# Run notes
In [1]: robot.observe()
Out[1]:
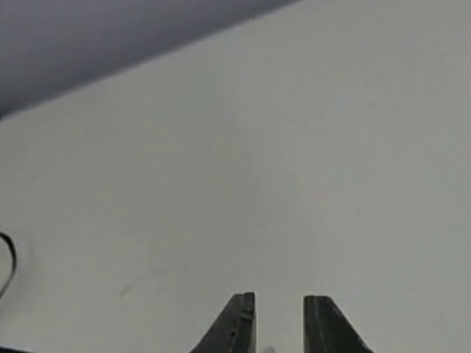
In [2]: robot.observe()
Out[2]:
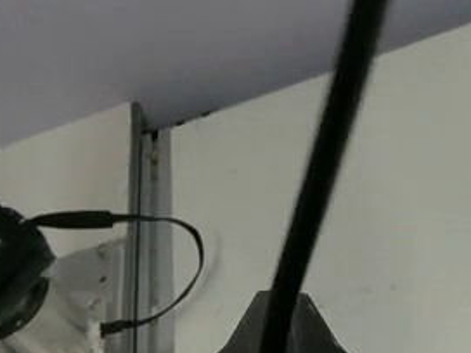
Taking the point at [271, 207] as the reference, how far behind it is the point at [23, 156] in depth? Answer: 178 millimeters
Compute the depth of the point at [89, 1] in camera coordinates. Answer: 655 millimeters
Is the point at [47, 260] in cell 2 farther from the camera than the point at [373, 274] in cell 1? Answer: no
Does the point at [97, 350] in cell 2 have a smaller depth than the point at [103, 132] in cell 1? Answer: yes
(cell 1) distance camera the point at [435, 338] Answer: 495 millimeters
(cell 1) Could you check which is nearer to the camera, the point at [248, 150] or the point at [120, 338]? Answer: the point at [120, 338]
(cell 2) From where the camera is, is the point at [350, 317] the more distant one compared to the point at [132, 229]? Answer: no
